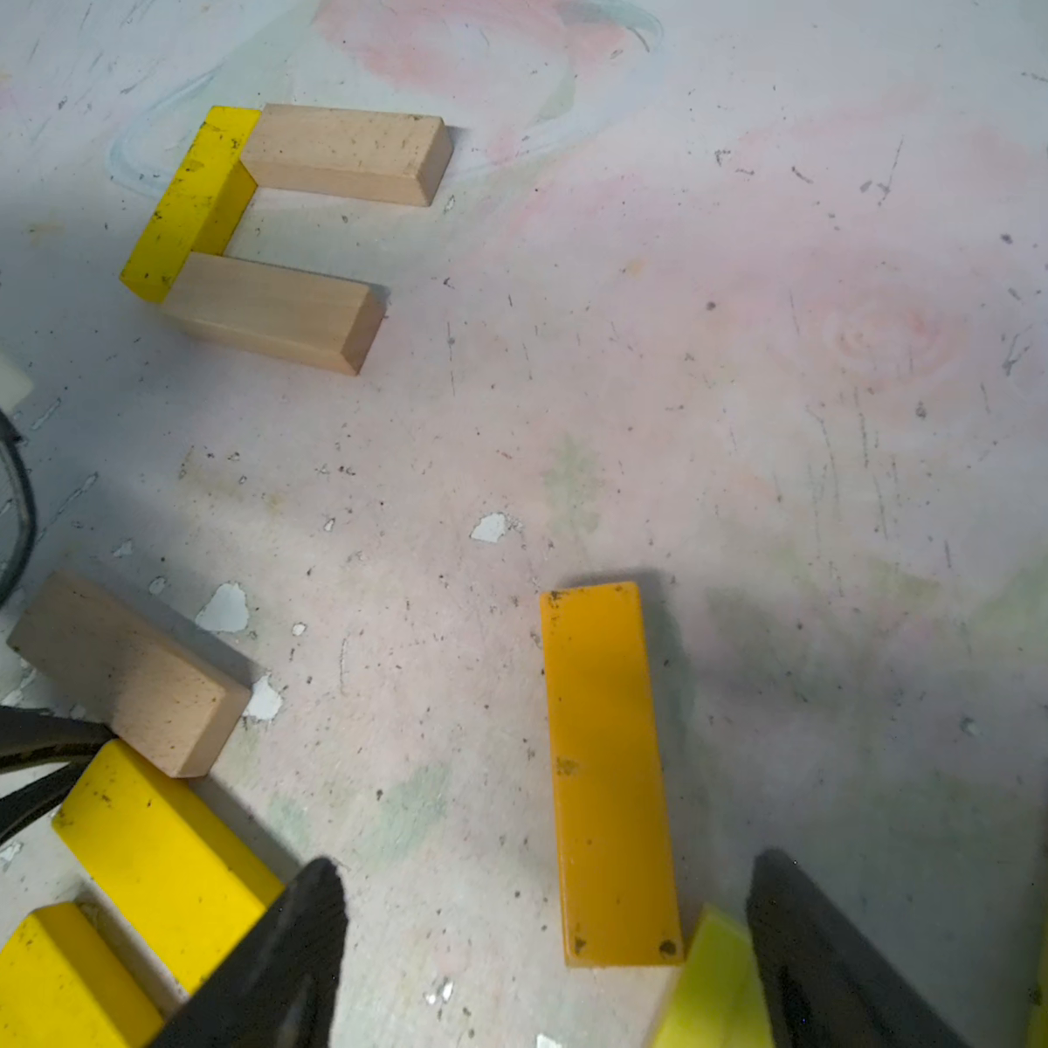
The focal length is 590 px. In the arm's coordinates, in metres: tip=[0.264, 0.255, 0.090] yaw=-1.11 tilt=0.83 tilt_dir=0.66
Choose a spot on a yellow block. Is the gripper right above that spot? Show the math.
Yellow block: pixel (620, 907)
Going straight down, the gripper lands at: (585, 836)
Offset right in the picture ≈ 0.008 m
Offset up in the picture ≈ -0.015 m
Picture right, in the arm's axes = (cos(yaw), sin(yaw)) = (cos(-1.11), sin(-1.11)) = (0.445, -0.896)
Picture up, in the arm's axes = (-sin(yaw), cos(yaw)) = (0.896, 0.445)
Move = offset right × picture right + offset up × picture up = 0.008 × (0.445, -0.896) + (-0.015) × (0.896, 0.445) = (-0.010, -0.014) m
Target = tip + move = (0.264, 0.255) + (-0.010, -0.014) = (0.254, 0.241) m
Length of the move = √((-0.010)² + (-0.014)²) = 0.017 m
Lined up (within 0.02 m)? 0.017 < 0.02, so yes
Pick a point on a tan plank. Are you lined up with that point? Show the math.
Tan plank: pixel (358, 155)
Going straight down, the gripper lands at: (585, 836)
Offset right in the picture ≈ -0.087 m
Offset up in the picture ≈ 0.240 m
Picture right, in the arm's axes = (cos(yaw), sin(yaw)) = (cos(-1.11), sin(-1.11)) = (0.445, -0.896)
Picture up, in the arm's axes = (-sin(yaw), cos(yaw)) = (0.896, 0.445)
Move = offset right × picture right + offset up × picture up = -0.087 × (0.445, -0.896) + 0.240 × (0.896, 0.445) = (0.176, 0.185) m
Target = tip + move = (0.264, 0.255) + (0.176, 0.185) = (0.440, 0.440) m
Length of the move = √(0.176² + 0.185²) = 0.255 m
Lined up (within 0.02 m)? 0.255 ≥ 0.02, so no
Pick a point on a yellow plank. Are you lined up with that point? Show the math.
Yellow plank: pixel (183, 879)
Going straight down, the gripper lands at: (585, 836)
Offset right in the picture ≈ -0.118 m
Offset up in the picture ≈ -0.014 m
Picture right, in the arm's axes = (cos(yaw), sin(yaw)) = (cos(-1.11), sin(-1.11)) = (0.445, -0.896)
Picture up, in the arm's axes = (-sin(yaw), cos(yaw)) = (0.896, 0.445)
Move = offset right × picture right + offset up × picture up = -0.118 × (0.445, -0.896) + (-0.014) × (0.896, 0.445) = (-0.065, 0.099) m
Target = tip + move = (0.264, 0.255) + (-0.065, 0.099) = (0.199, 0.354) m
Length of the move = √((-0.065)² + 0.099²) = 0.118 m
Lined up (within 0.02 m)? 0.118 ≥ 0.02, so no
